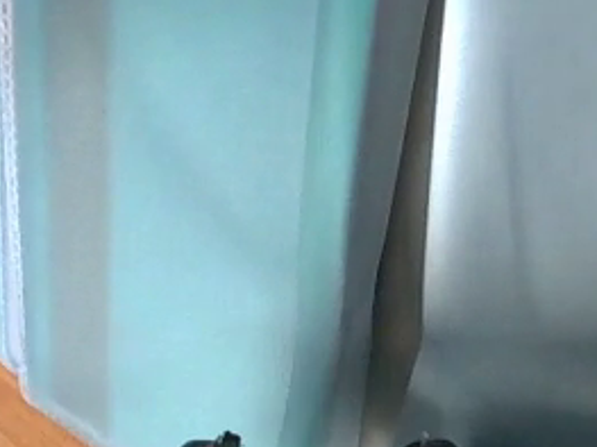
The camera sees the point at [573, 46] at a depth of 70 millimeters.
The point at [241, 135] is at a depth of 90 millimeters.
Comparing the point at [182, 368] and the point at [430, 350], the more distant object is the point at [182, 368].
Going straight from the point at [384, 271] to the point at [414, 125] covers 15 millimeters.
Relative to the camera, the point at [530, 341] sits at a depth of 77 millimeters.
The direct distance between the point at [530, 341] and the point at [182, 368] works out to 47 millimeters.
